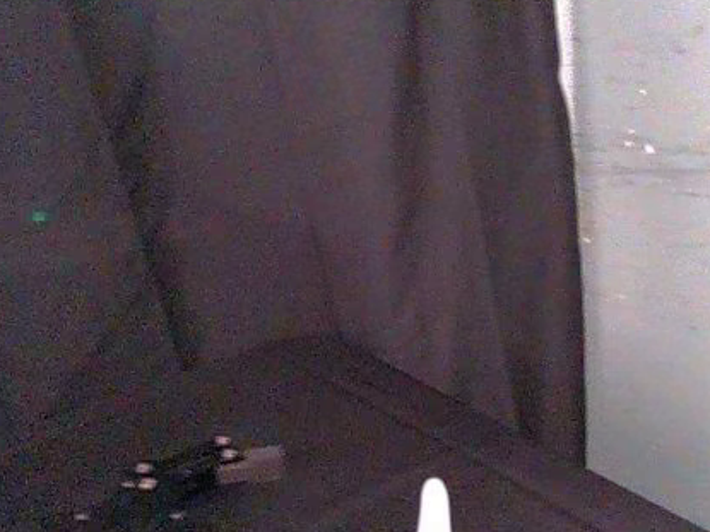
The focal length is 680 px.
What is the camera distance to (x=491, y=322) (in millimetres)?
844

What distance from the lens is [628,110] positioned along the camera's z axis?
71.8 centimetres

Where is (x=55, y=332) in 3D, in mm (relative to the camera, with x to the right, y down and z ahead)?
(-307, 69, 701)

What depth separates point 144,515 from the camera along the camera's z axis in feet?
1.022

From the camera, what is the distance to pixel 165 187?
2.350ft

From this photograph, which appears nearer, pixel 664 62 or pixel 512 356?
pixel 664 62

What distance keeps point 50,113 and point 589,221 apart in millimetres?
594

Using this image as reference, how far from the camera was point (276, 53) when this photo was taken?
0.715m

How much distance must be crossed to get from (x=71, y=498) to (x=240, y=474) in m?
0.299

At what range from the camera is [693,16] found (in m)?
0.631

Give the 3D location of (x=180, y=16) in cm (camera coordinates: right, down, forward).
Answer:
(-16.9, -24.3, 67.7)

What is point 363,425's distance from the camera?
0.599 meters

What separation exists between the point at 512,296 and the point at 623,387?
0.597 ft

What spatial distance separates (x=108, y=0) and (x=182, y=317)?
32.8 centimetres

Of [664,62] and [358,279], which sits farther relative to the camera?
[358,279]

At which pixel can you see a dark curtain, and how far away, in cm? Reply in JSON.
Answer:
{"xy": [271, 149], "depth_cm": 74.7}

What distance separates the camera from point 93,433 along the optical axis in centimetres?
67.5

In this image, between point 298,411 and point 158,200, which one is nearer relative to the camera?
point 298,411
